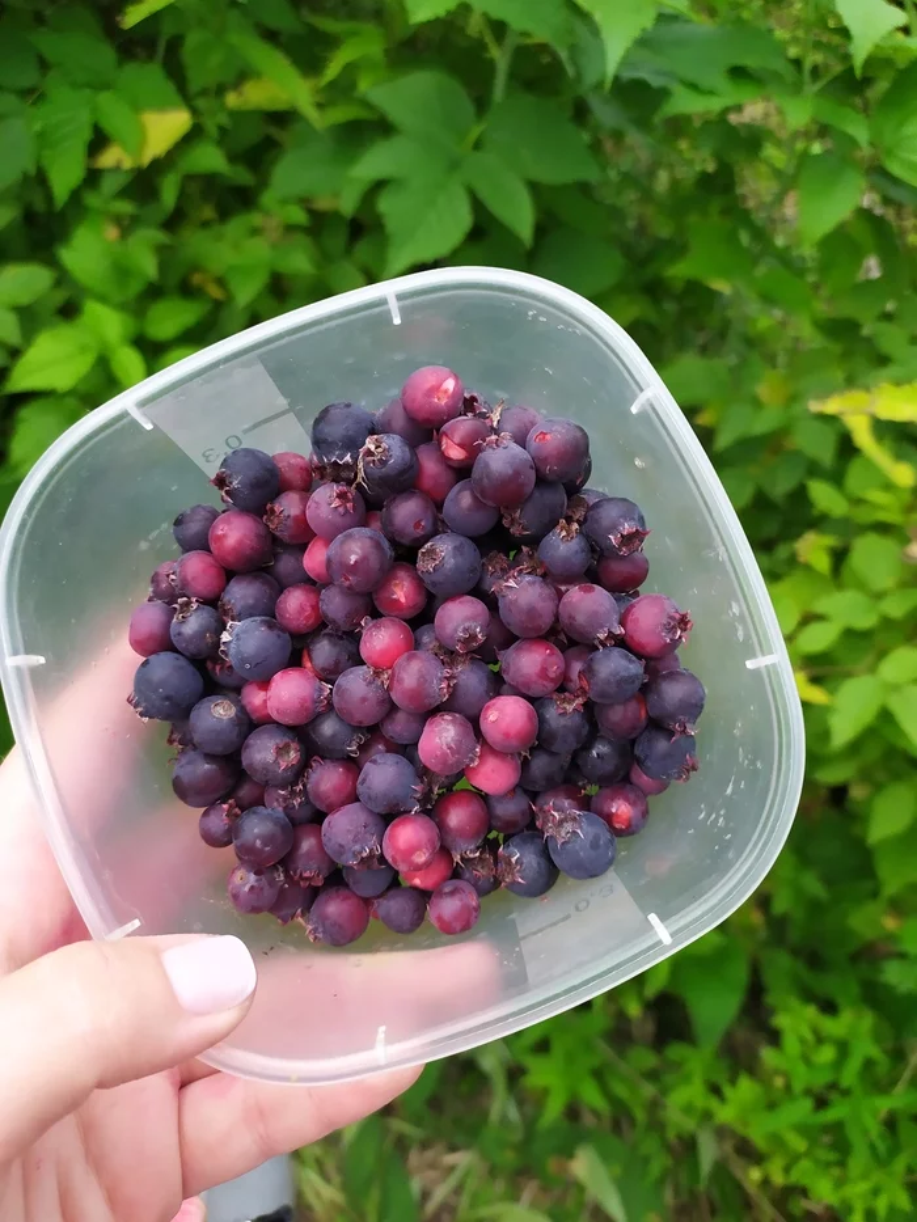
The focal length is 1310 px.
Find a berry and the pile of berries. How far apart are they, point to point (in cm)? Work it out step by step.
Berry: pixel (167, 688), depth ≈ 21.6 cm
Pile of berries: pixel (413, 664), depth ≈ 20.6 cm
Gap in the image plane ≈ 4.1 cm
Depth gap = 21.6 − 20.6 = 1.0 cm
Straight-line distance = √(gap in the image plane² + depth gap²) = √(4.1² + 1.0²) = 4.2 cm
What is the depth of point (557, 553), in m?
0.21
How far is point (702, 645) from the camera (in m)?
0.24
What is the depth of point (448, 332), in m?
0.24
